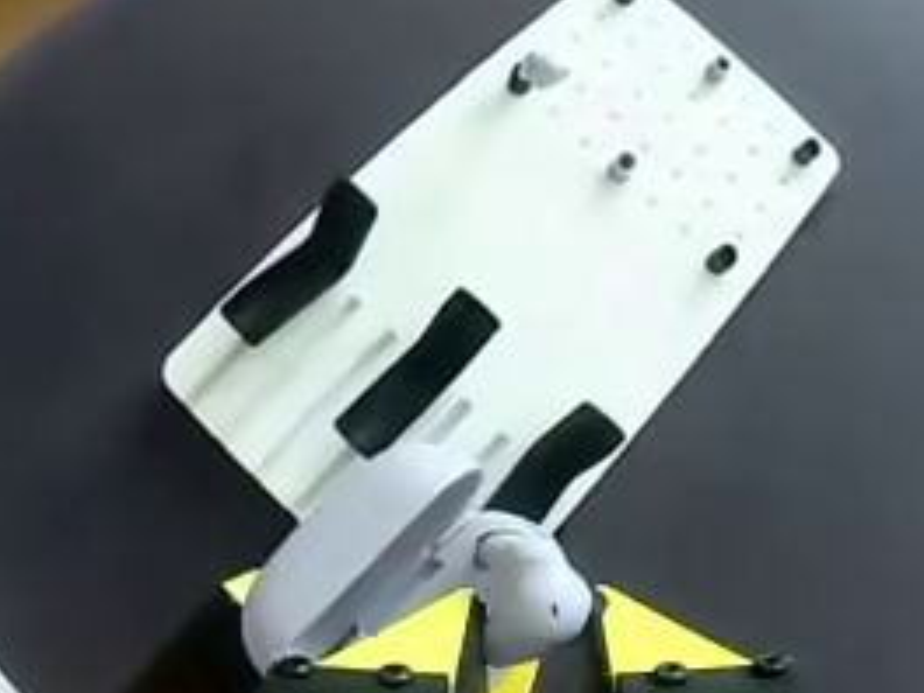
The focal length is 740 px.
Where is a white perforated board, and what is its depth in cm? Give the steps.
Pixel: (498, 190)
Endpoints: (385, 148), (646, 422)
Apparent span = sqrt((646 - 385)**2 + (422 - 148)**2) = 378 px
Actual span ~ 15.9 cm
Depth = focal length * actual span / apparent span = 740 * 15.9 / 378 = 31.1 cm
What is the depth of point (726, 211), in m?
0.33
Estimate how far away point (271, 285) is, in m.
0.26
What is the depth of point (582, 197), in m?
0.32
